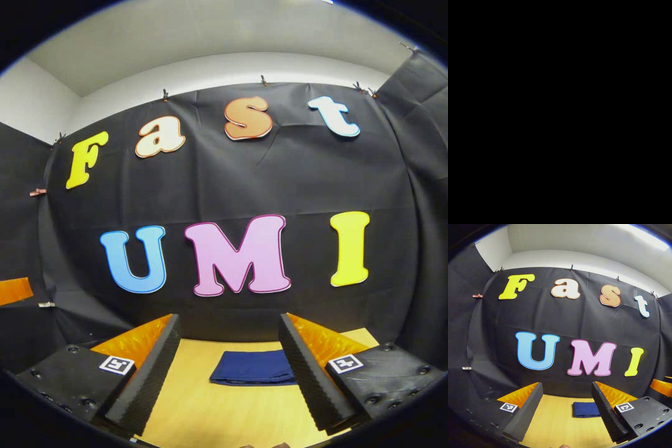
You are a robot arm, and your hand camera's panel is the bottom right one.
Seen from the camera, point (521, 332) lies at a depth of 74.9 centimeters.
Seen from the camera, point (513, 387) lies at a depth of 76.1 centimeters.
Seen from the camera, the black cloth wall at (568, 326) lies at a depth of 72.9 centimeters.
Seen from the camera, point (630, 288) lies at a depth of 72.8 centimeters.
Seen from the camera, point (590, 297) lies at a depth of 72.2 centimeters.
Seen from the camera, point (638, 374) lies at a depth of 65.1 centimeters.
